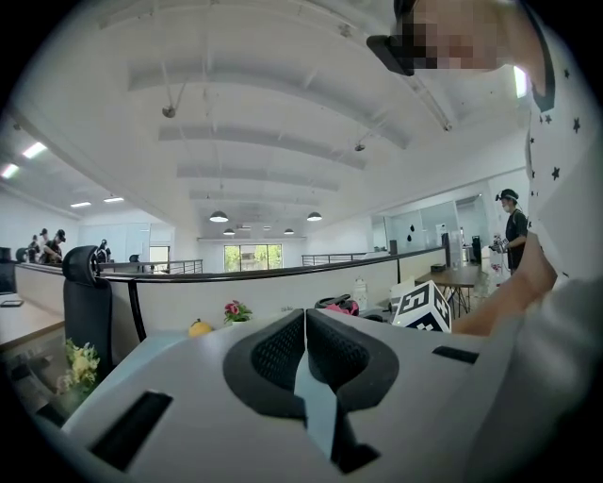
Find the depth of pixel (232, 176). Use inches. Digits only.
152.2
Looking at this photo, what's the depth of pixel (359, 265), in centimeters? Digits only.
92.9
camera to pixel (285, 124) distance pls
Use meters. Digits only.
2.558
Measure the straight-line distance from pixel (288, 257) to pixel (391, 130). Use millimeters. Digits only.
5862
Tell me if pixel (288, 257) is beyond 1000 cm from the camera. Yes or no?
No.
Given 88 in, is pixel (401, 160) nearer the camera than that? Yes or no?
No.
